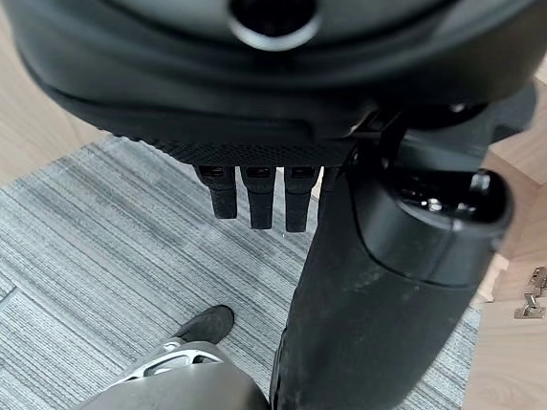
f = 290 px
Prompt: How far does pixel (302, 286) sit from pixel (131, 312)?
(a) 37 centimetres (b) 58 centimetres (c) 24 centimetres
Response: b

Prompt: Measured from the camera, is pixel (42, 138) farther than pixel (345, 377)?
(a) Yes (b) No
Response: a

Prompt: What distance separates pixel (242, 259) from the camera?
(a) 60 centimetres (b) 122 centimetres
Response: a

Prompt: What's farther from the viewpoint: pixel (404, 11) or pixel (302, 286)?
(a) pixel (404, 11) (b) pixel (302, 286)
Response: b

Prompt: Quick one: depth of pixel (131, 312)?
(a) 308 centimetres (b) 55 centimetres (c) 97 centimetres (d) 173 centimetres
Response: b

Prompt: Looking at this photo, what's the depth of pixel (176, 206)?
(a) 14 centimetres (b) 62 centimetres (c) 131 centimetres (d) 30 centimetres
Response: b

